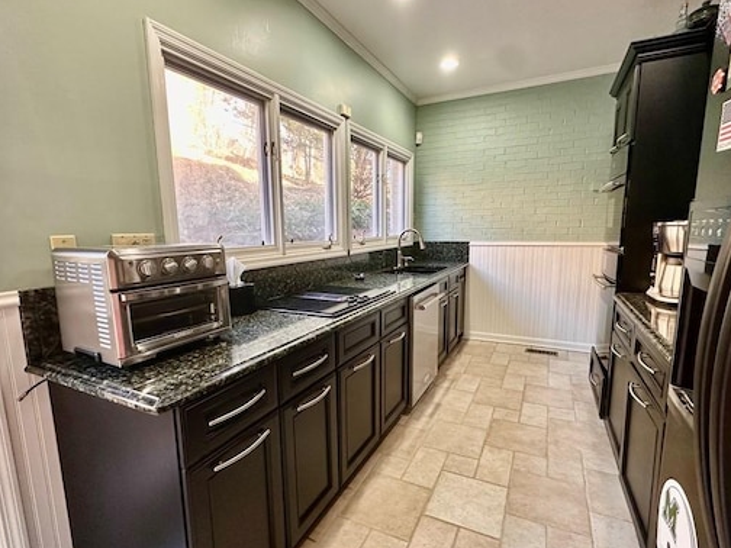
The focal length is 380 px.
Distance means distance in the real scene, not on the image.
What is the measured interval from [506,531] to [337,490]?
0.80 meters

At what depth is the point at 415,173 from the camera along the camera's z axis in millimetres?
4608

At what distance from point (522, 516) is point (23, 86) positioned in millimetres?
2598

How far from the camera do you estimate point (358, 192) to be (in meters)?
3.63

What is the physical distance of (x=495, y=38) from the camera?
10.1 feet

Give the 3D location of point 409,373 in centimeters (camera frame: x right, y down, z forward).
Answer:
(31, 70, 262)

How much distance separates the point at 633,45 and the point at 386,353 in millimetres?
2292

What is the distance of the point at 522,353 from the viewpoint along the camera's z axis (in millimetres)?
4029

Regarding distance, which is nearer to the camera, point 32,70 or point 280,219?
point 32,70

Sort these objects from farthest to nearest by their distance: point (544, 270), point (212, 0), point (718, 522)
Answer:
point (544, 270), point (212, 0), point (718, 522)

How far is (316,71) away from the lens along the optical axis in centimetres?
267

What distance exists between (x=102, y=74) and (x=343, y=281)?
1.91m

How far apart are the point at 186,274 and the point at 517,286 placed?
370 centimetres

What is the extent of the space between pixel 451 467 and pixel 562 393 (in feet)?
4.76

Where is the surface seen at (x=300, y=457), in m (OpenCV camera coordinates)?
(-0.26, 0.75, 1.51)

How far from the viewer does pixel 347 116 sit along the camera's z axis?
3.04m

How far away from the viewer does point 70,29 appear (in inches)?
52.6

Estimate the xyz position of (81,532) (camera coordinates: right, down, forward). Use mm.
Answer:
(-1012, 926, 1324)

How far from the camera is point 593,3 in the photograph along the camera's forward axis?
2.61m

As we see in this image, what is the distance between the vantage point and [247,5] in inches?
80.9

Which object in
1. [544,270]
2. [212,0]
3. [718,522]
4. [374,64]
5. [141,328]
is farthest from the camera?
[544,270]

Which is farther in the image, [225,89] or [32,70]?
[225,89]

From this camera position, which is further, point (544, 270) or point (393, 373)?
point (544, 270)
